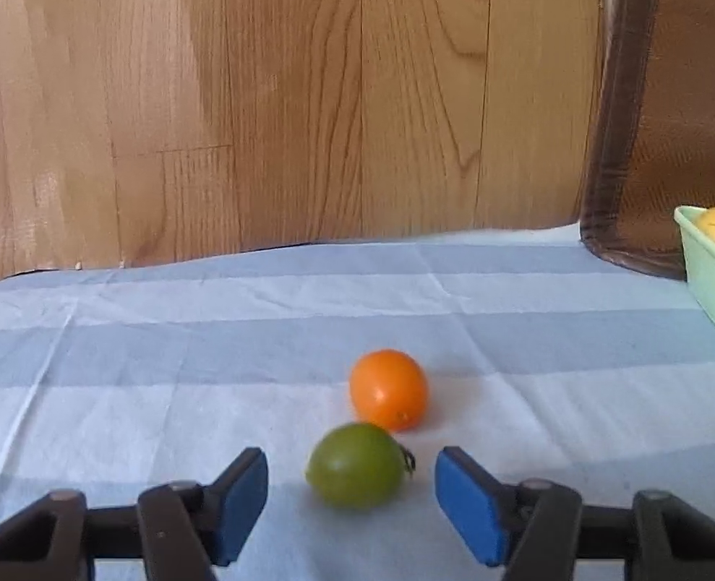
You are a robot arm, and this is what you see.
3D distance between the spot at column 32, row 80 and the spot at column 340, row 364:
300 millimeters
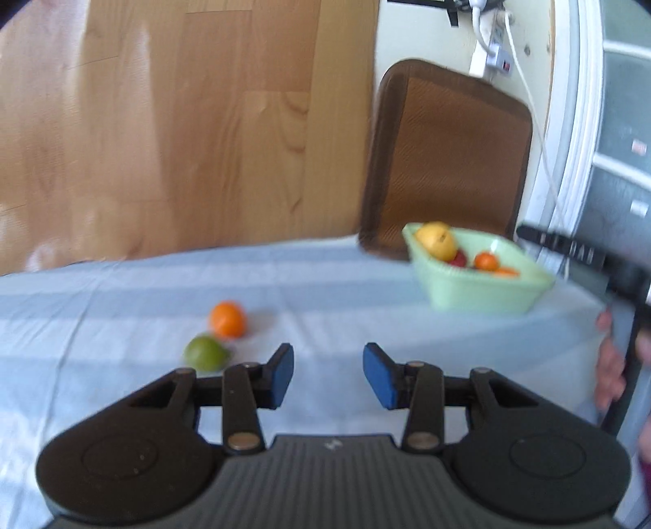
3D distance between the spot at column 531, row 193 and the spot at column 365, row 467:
733 millimeters
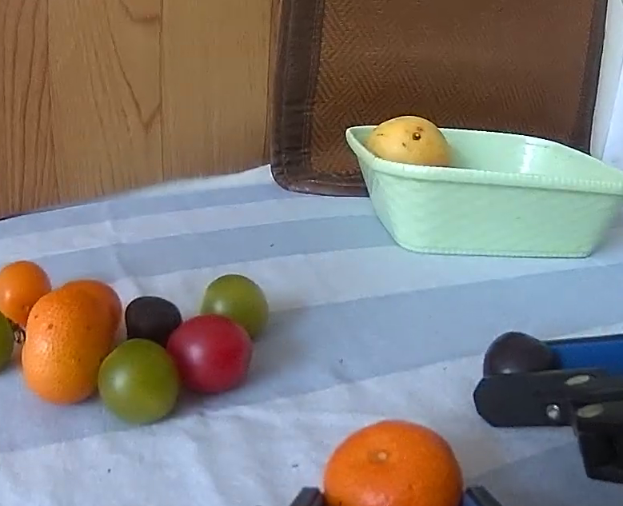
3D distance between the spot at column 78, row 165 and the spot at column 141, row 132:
57 millimeters
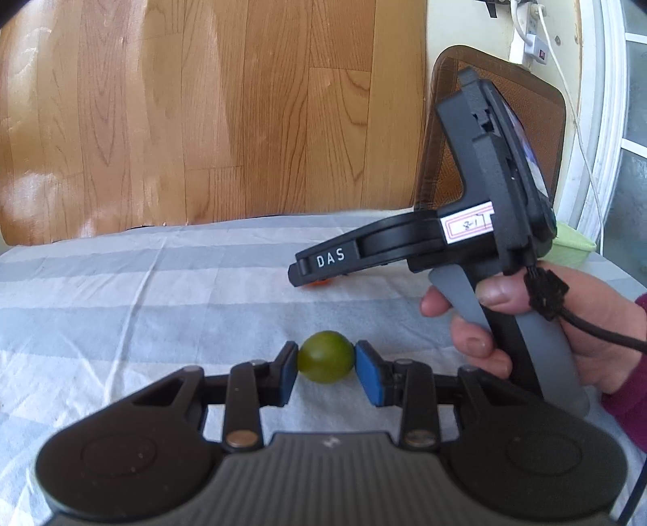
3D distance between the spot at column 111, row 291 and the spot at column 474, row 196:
291 millimeters
